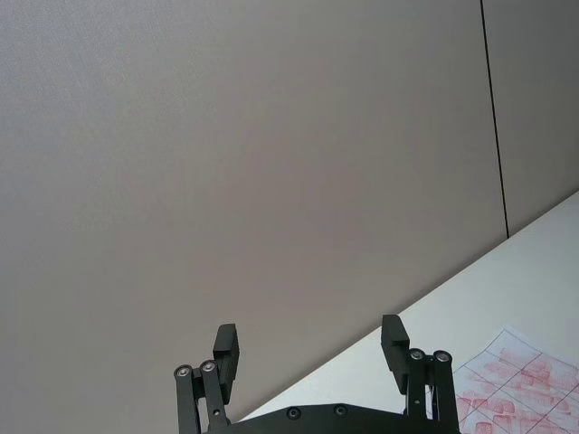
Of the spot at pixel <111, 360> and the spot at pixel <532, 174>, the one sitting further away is the spot at pixel <532, 174>.
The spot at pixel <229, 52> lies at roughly 0.319 metres from the camera.
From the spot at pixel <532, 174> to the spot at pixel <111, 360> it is 0.637 metres.
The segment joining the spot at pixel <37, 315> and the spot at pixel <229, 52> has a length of 0.269 metres.
